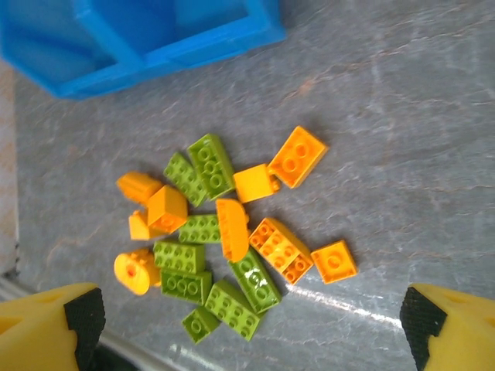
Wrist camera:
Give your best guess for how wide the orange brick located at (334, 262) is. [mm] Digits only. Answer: 33
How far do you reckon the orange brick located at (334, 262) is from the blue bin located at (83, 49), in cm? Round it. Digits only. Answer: 41
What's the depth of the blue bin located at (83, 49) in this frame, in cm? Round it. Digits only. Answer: 40
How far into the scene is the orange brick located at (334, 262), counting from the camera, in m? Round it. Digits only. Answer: 0.28
